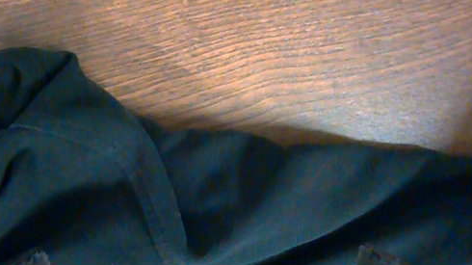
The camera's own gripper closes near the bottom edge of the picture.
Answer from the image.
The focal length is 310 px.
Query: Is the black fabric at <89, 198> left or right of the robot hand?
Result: Left
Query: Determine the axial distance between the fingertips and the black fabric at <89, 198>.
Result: About 6.1 centimetres
